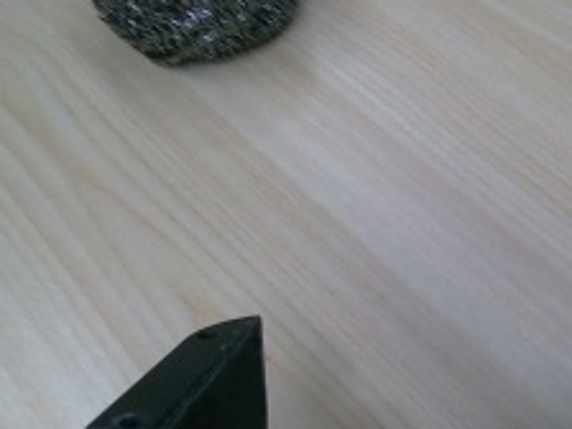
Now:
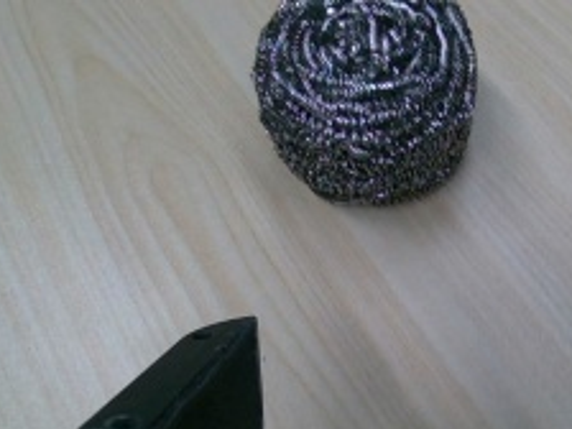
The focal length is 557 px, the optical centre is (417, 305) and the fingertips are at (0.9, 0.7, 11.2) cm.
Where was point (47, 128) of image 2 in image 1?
out of view
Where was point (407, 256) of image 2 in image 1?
[271, 118]
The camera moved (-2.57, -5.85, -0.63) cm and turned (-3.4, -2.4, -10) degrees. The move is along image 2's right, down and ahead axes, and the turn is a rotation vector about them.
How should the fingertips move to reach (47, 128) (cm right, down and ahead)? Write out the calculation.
In image 1: out of view, so can't triangulate
Estimated depth ≈ 17.0 cm
Right of the camera = (x - centre x) * depth / focal length = (47 - 417) * 17.0 / 557 = -11.3 cm
Down from the camera = (y - centre y) * depth / focal length = (128 - 305) * 17.0 / 557 = -5.4 cm
From the fingertips = (right, down, depth) - fingertips = (-11.3, -5.4, 17.0) - (0.9, 0.7, 11.2) = (-12.2, -6.1, 5.8) cm
Between the fingers? no
